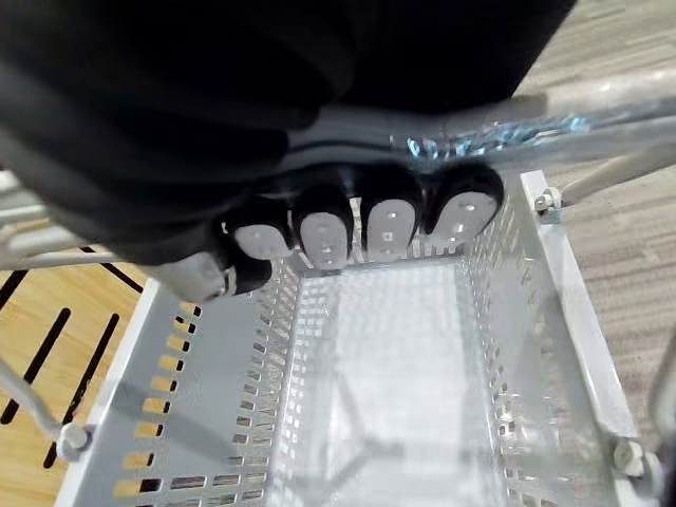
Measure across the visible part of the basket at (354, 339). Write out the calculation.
Real size: about 26.6 cm
Edges: (124, 339), (602, 339)
Size in the image = 602 - 124 = 478 px
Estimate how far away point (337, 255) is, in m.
0.093
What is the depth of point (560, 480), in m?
0.158
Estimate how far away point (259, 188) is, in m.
0.075
